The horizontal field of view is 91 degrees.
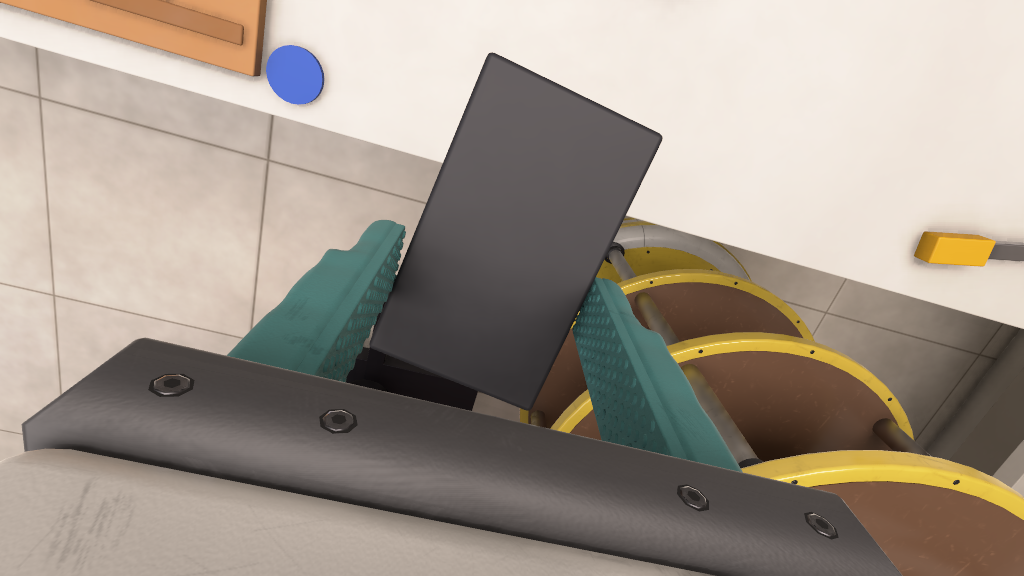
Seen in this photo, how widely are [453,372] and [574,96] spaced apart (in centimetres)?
10.4

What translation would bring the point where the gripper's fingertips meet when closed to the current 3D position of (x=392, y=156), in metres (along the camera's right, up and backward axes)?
(-0.276, 0.309, -1.014)

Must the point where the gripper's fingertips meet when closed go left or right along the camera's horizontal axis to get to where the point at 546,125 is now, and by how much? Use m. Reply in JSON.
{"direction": "right", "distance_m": 0.018}

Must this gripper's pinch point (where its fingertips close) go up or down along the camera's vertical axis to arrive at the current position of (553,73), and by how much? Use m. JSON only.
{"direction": "up", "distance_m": 0.189}

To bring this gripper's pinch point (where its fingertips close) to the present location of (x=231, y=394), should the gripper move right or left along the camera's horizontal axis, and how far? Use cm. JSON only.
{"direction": "left", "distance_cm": 2.9}

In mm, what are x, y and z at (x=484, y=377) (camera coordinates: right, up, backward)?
(-10, -33, -186)

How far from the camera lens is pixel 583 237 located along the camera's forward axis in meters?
0.176

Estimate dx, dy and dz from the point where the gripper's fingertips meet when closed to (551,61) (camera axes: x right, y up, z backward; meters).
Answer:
(0.042, 0.198, -0.263)

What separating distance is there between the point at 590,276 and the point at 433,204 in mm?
60

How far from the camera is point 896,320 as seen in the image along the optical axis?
1407mm

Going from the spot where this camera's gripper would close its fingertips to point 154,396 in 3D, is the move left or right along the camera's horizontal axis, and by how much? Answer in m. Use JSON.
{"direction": "left", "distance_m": 0.036}

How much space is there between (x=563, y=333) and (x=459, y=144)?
75mm

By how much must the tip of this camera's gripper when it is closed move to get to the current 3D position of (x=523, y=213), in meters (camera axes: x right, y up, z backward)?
(0.011, 0.023, 0.012)

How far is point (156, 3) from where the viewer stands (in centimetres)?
40.7

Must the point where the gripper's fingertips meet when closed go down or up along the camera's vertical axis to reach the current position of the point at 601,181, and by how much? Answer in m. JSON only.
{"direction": "up", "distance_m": 0.034}

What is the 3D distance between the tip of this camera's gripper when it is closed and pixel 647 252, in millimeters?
961

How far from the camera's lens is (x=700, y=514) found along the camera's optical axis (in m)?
0.070

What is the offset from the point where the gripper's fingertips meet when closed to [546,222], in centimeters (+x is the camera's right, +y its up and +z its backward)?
(1.9, 2.0, 1.1)

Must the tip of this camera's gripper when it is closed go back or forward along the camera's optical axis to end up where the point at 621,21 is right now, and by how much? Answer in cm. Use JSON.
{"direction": "forward", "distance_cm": 25.1}

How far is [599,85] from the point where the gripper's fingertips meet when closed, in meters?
0.337
